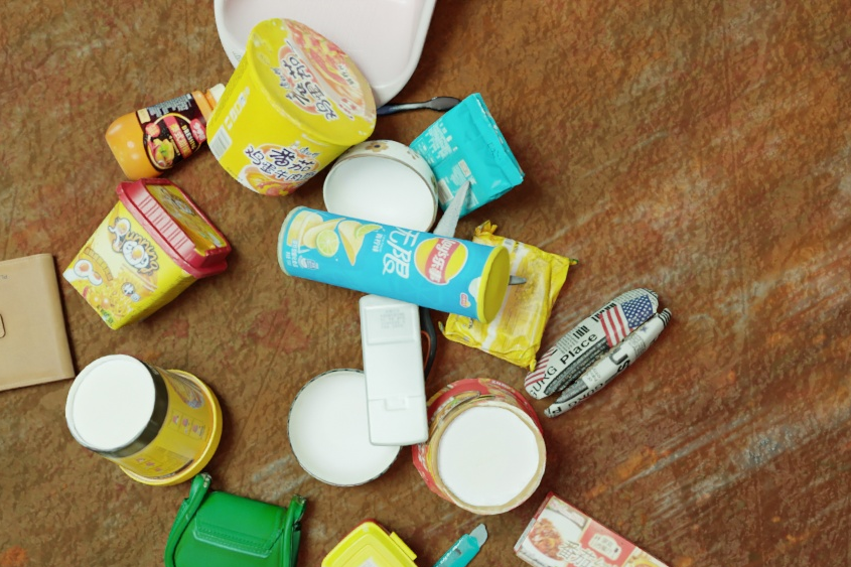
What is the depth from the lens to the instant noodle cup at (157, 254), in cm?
90.8
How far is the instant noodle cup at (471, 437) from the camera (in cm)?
91.7
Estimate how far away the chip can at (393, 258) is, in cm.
86.1
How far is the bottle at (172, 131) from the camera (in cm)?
92.4
